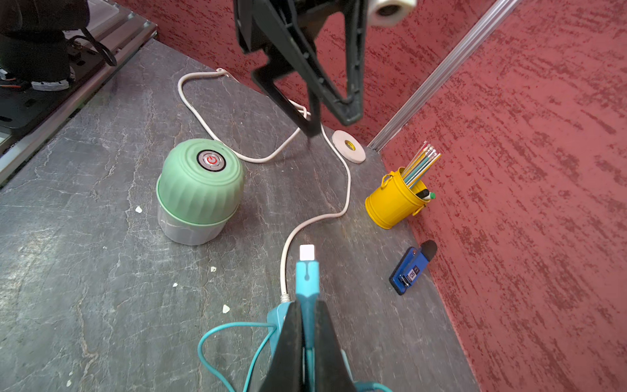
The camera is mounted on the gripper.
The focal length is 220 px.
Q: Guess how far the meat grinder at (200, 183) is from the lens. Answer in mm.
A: 216
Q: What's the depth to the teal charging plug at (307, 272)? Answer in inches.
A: 3.8
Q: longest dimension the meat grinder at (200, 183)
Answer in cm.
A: 12.5
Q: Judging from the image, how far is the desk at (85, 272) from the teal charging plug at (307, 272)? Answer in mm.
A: 257
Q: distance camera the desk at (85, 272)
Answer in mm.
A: 218
